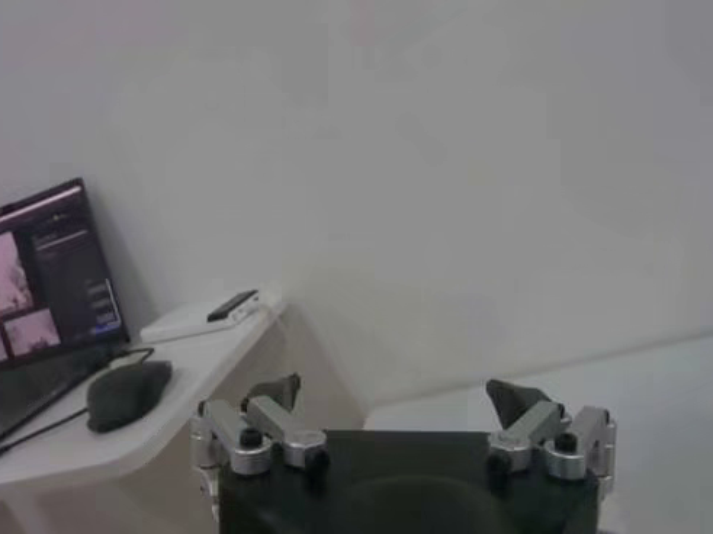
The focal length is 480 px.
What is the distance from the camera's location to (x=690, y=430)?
45.4 cm

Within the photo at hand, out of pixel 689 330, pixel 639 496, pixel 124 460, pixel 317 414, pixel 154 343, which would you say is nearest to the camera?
pixel 124 460

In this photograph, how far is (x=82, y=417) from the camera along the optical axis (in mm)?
491

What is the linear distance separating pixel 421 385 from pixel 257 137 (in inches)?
16.11

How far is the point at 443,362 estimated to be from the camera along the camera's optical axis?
66.4 centimetres

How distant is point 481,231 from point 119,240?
525 millimetres

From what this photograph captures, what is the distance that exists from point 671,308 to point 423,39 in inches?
17.58

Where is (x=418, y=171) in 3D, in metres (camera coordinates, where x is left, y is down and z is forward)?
(-0.079, -0.119, 0.596)

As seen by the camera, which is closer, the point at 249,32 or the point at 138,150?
the point at 249,32

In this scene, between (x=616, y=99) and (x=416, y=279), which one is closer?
(x=616, y=99)

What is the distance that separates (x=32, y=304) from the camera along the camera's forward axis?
74.9cm

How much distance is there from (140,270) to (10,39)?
35.4cm

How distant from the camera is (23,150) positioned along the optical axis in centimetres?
71.5

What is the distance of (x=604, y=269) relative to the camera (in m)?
0.579

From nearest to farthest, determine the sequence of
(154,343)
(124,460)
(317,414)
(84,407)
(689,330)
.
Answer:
(124,460), (84,407), (689,330), (154,343), (317,414)

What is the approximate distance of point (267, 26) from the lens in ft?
1.929

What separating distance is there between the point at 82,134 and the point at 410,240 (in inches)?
19.13

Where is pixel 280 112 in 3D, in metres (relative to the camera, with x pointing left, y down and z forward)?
(0.096, -0.197, 0.614)

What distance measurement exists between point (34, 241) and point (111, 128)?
0.218 m

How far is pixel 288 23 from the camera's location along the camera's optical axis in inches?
22.90

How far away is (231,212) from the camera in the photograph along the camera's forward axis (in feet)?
2.196

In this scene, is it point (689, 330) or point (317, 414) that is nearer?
point (689, 330)

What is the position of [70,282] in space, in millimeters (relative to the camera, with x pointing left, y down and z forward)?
(425, 23, 726)
